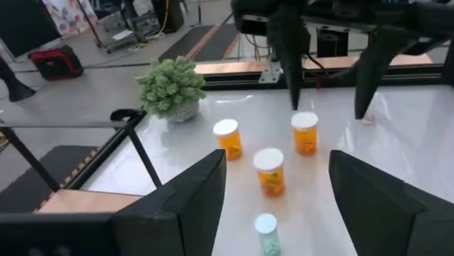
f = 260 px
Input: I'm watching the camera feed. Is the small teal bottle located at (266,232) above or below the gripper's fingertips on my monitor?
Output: The small teal bottle located at (266,232) appears below the gripper's fingertips in the photo.
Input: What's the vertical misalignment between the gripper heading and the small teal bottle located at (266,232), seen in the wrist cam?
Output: Roughly 181 mm down.
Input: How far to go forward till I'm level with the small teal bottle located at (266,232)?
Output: I'd say 144 mm.
